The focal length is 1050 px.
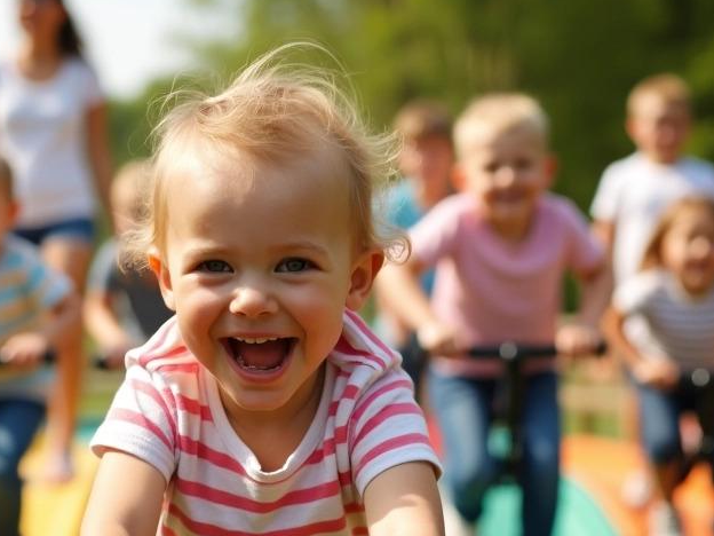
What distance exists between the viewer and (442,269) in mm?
4010

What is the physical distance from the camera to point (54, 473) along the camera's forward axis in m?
4.42

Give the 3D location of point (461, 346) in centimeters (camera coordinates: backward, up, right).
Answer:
(-334, -25, 33)

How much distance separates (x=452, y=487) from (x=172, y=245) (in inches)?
84.8

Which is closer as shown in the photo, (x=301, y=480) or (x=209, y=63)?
(x=301, y=480)

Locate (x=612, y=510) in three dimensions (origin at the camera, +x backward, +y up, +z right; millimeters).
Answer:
(-4340, -990, 1041)

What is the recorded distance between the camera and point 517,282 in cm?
379

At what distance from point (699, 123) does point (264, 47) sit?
8.46 metres

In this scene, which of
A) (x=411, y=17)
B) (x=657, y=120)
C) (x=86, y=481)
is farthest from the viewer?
(x=411, y=17)

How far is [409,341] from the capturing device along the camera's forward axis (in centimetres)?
405

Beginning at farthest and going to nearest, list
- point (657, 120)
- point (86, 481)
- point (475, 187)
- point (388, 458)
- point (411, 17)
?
point (411, 17) → point (657, 120) → point (86, 481) → point (475, 187) → point (388, 458)

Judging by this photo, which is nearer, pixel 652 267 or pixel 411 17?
pixel 652 267

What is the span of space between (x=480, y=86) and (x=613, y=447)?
50.5 feet

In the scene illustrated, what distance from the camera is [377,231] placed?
1865 mm

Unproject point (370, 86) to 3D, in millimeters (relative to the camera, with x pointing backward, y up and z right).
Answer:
(-20533, 3472, 232)

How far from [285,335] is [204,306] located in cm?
13

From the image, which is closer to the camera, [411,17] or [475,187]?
[475,187]

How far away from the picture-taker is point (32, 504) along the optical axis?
14.1ft

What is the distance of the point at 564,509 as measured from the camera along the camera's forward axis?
448cm

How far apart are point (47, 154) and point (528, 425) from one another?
2420mm

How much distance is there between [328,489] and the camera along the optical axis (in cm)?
179

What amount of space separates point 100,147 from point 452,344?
7.60ft

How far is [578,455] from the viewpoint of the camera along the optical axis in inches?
222
